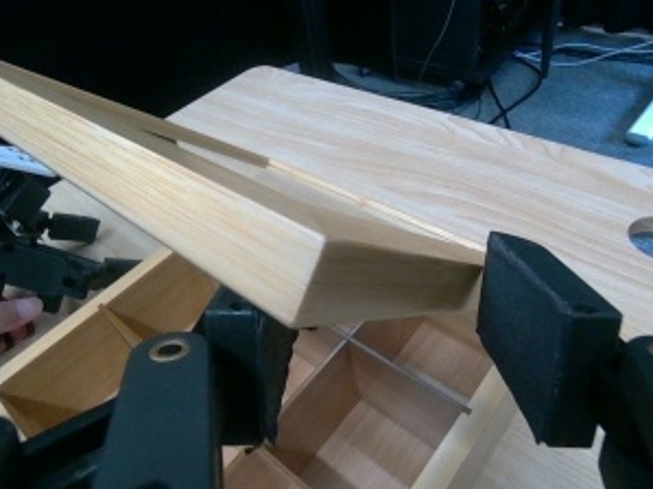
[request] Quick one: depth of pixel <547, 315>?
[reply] 7.4 cm
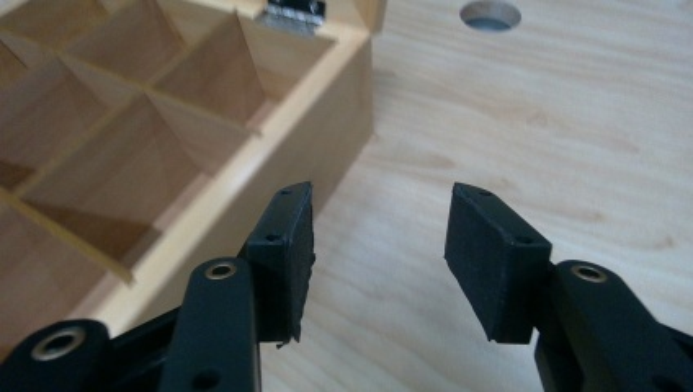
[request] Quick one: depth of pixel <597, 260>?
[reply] 18.0 cm
